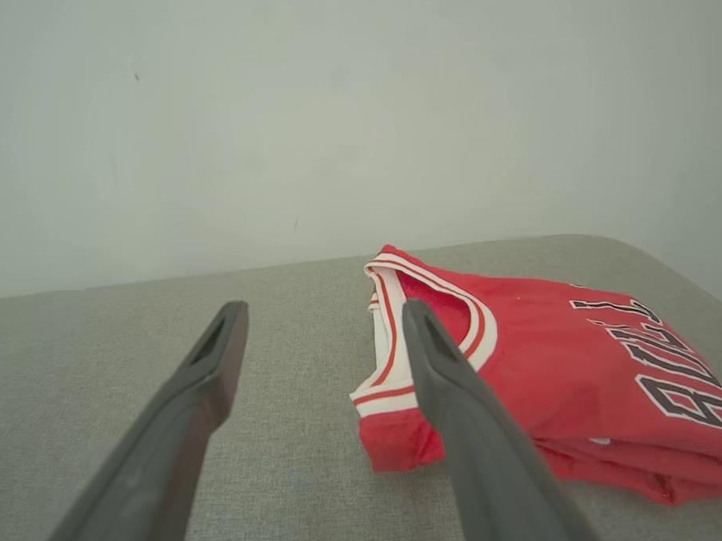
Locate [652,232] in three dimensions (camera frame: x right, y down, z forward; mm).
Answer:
(491, -65, 672)

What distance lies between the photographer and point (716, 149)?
2.004 feet

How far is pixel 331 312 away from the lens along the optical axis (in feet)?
1.205

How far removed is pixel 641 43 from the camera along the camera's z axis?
0.537 meters

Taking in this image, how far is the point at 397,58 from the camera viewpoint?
522 millimetres

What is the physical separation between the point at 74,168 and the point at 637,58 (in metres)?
0.831

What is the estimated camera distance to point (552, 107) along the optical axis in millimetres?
566

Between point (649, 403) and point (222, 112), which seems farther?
point (222, 112)

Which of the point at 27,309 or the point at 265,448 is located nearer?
the point at 265,448

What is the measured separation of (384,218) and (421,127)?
0.480 ft

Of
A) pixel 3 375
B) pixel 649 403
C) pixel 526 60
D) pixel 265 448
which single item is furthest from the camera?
pixel 526 60

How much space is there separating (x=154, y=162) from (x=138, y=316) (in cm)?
28.5

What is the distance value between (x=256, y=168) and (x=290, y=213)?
0.085 meters

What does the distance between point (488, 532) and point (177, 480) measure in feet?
0.167

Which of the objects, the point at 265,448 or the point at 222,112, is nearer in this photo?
the point at 265,448

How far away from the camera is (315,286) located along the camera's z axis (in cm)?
41.3

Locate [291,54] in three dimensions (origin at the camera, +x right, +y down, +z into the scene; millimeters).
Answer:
(-93, -289, 510)

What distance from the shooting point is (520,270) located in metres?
0.423

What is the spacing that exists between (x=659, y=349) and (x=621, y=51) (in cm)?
50.7

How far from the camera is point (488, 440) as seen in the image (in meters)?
0.072

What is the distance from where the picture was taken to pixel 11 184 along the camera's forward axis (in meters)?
0.562

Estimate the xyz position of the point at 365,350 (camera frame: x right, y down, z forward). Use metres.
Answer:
(0.003, 0.065, 0.315)

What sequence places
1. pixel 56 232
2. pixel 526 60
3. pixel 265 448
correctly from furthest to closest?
pixel 56 232 > pixel 526 60 > pixel 265 448
